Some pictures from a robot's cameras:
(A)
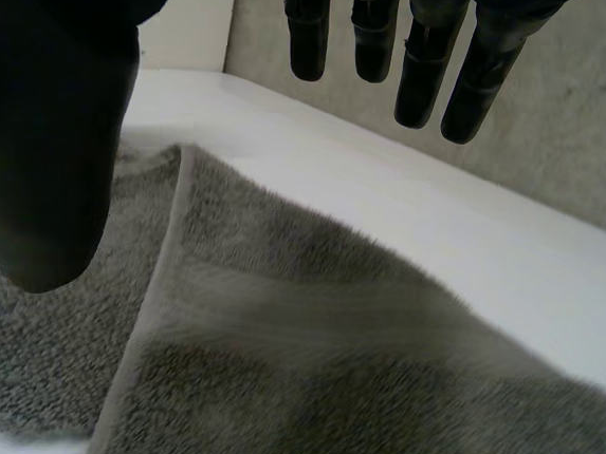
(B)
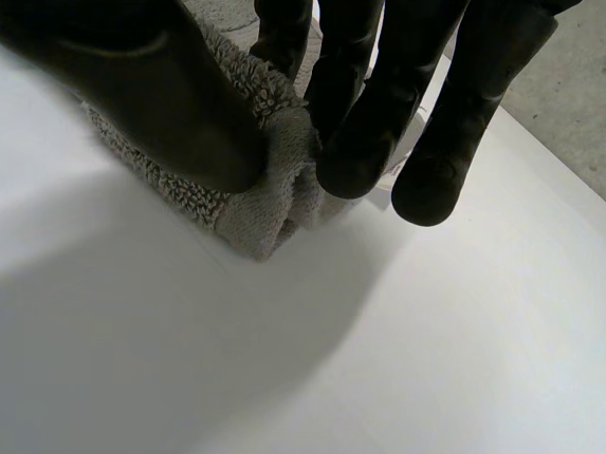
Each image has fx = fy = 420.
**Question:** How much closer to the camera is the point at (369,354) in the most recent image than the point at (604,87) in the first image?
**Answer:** 39.5 centimetres.

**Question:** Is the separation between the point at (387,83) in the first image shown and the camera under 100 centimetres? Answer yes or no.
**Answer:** Yes.

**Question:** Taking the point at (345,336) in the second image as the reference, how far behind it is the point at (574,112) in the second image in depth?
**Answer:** 37.0 centimetres.

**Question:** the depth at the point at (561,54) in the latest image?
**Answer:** 50.7 centimetres.

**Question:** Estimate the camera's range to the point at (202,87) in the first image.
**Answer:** 74.8 centimetres.

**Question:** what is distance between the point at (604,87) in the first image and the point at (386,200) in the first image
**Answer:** 33.0 centimetres.

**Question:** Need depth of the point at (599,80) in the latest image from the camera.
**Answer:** 49.7 centimetres.

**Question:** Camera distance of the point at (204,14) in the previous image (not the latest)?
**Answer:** 83.8 centimetres.

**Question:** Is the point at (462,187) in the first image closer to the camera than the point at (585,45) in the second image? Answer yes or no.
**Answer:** No.

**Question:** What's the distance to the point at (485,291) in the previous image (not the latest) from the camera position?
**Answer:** 38.2 centimetres.

